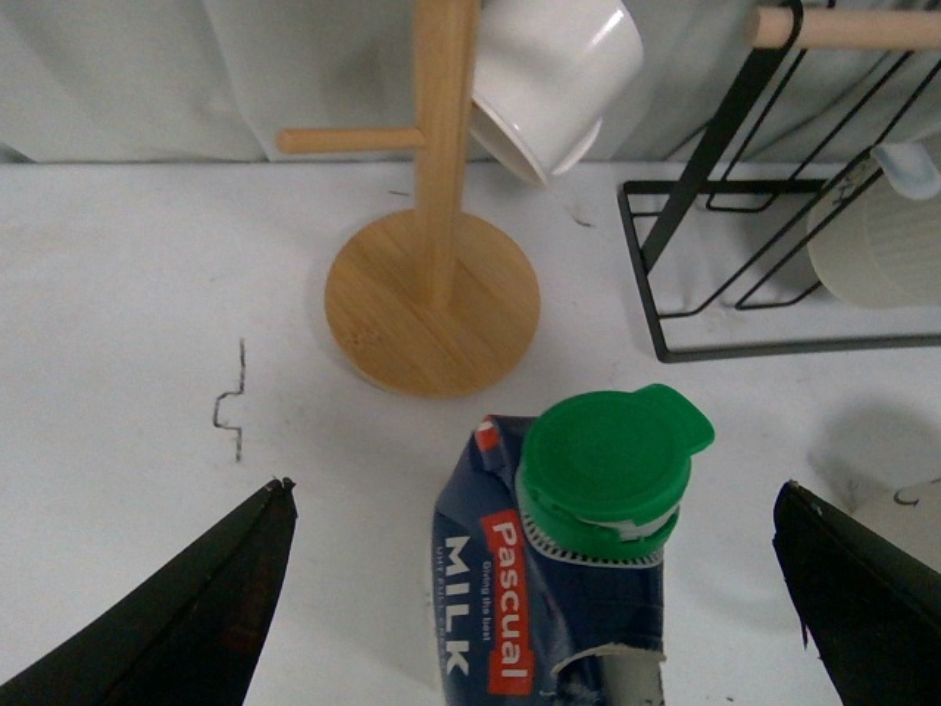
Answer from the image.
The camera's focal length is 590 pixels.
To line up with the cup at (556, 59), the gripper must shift right.
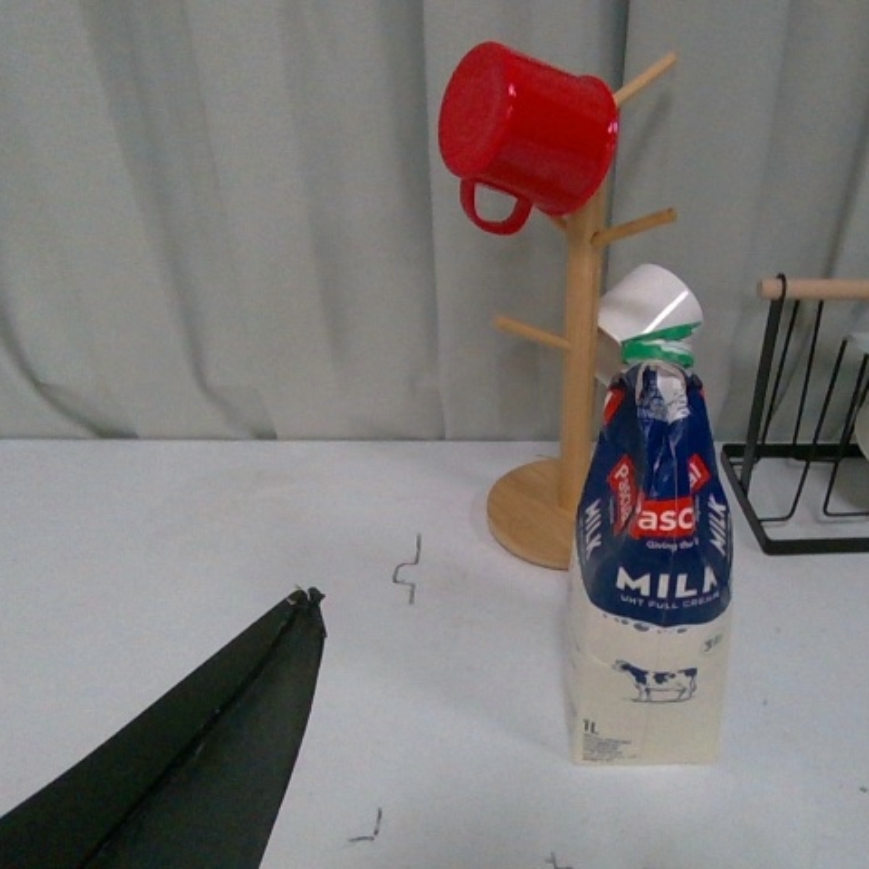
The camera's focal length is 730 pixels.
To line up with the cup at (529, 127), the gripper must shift left.
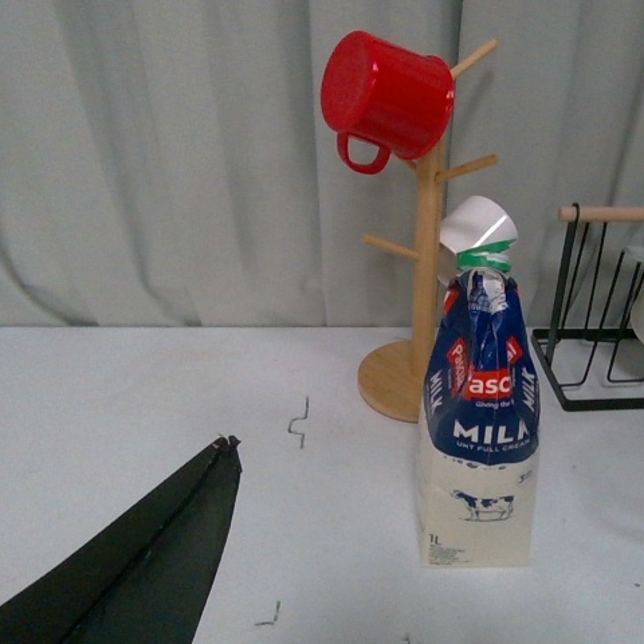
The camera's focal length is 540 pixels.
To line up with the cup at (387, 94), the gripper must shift left.
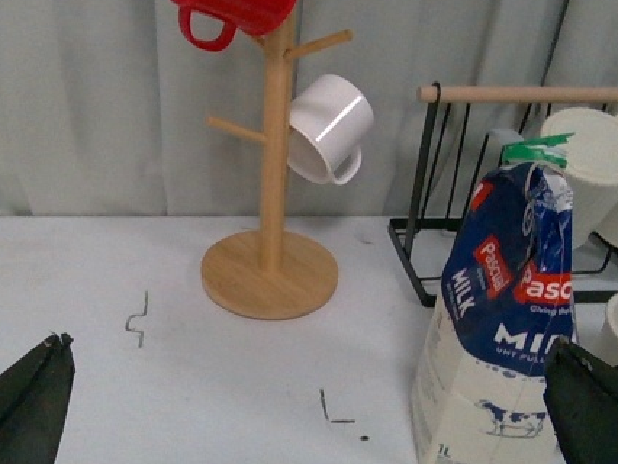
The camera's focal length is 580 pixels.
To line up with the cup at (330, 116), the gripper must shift right.
